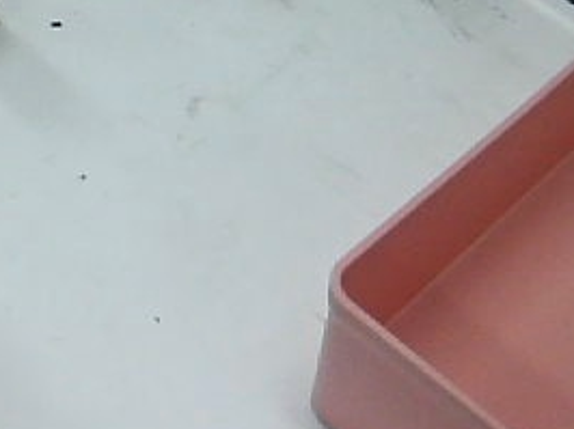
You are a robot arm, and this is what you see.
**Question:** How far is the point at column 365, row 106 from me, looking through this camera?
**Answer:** approximately 585 millimetres

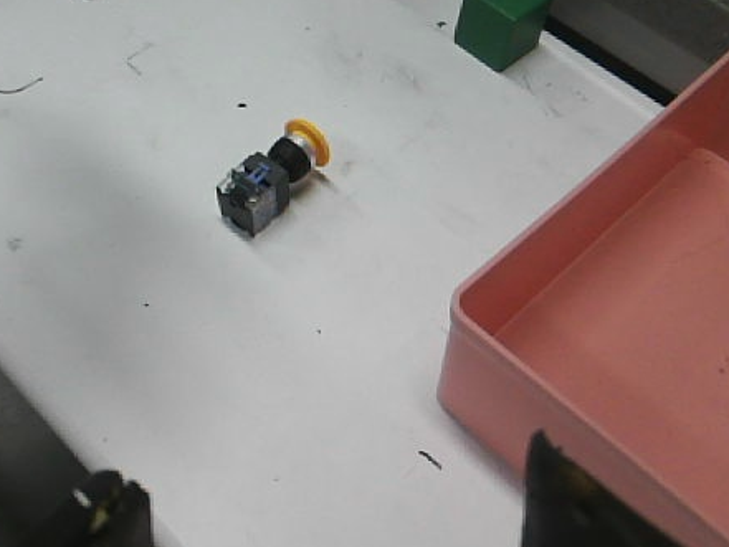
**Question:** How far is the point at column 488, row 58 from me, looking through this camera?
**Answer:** approximately 632 millimetres

